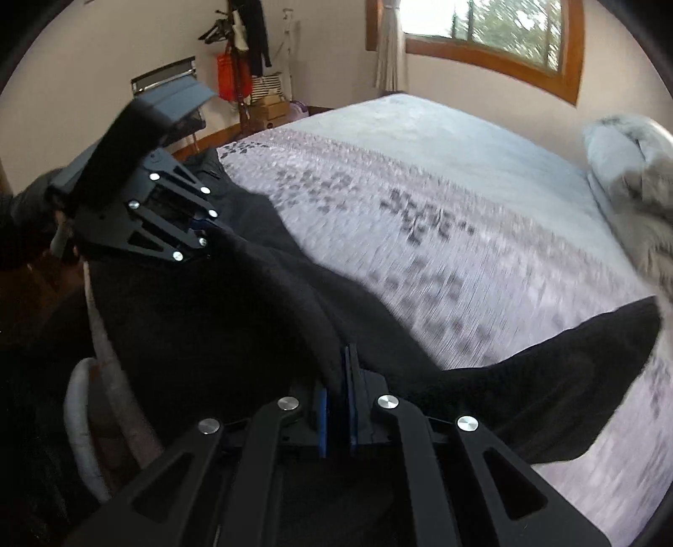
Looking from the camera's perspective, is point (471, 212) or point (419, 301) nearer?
point (419, 301)

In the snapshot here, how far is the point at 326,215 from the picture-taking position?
0.42 meters

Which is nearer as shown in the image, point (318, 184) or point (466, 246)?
point (466, 246)

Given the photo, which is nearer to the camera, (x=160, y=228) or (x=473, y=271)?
(x=160, y=228)

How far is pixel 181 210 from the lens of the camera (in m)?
0.18

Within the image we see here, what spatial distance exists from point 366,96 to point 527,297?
91.79 inches

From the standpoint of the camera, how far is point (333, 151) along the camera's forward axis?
0.64 metres

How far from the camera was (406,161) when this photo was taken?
0.60 m

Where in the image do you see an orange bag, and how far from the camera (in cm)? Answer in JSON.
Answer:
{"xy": [226, 75], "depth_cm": 144.0}

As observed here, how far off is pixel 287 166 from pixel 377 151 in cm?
25.8

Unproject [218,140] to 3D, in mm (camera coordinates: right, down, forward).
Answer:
(-1125, -1360, 1966)

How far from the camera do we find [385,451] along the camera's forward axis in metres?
0.06

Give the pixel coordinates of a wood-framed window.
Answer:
(496,33)

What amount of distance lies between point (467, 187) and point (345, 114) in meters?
0.69

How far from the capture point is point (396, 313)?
293 millimetres

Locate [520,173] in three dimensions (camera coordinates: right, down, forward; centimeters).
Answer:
(58.6, -35.8, 61.6)

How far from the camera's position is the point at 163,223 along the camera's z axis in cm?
14.9

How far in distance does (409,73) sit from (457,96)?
421mm

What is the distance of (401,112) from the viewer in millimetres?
966
